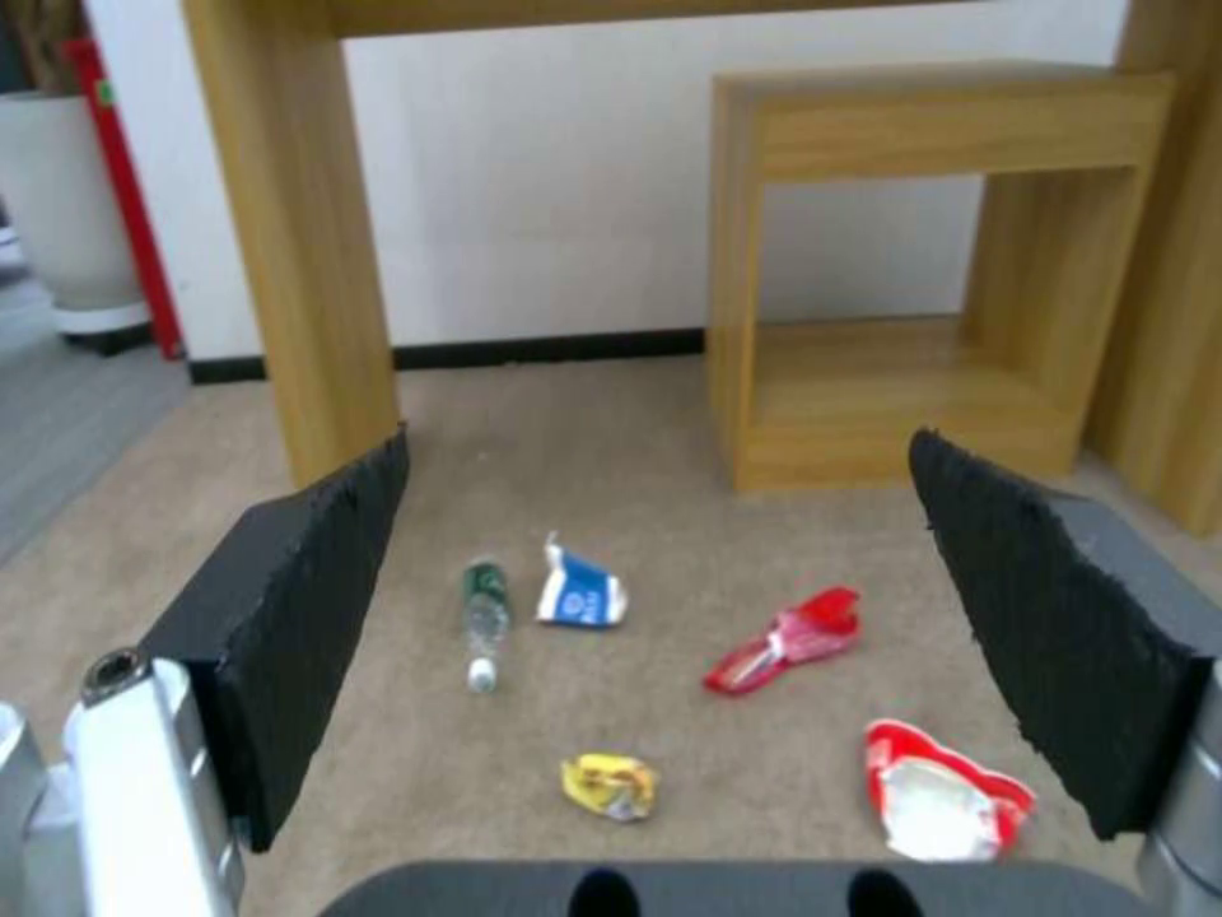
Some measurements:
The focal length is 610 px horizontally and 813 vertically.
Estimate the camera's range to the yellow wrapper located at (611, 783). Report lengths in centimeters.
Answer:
64.2 centimeters
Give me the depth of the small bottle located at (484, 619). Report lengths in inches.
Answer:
32.1 inches
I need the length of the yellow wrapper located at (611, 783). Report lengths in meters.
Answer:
0.101 meters
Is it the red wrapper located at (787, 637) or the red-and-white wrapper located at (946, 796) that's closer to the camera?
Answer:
the red-and-white wrapper
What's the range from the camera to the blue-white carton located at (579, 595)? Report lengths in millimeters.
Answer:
836 millimeters
